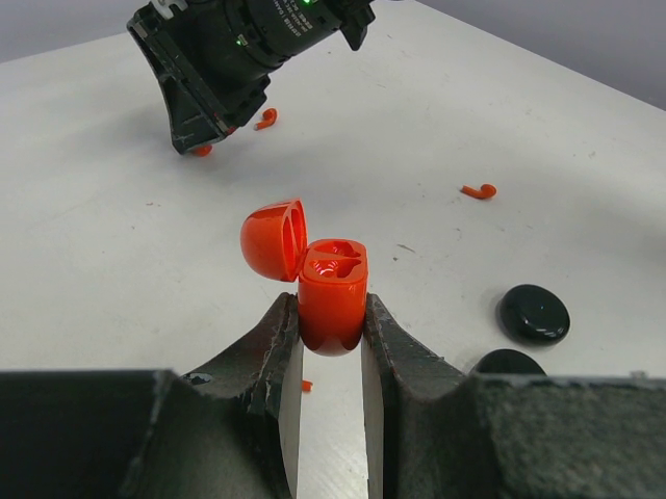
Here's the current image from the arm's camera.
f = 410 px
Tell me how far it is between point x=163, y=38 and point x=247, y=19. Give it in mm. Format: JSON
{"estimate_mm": 60}
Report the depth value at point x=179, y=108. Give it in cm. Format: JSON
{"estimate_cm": 33.7}
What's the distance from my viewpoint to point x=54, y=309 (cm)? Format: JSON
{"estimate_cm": 27.1}
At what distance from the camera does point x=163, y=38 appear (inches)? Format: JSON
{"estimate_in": 10.7}
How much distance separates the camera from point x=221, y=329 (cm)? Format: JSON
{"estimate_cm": 27.7}
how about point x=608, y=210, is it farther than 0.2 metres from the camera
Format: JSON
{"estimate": true}
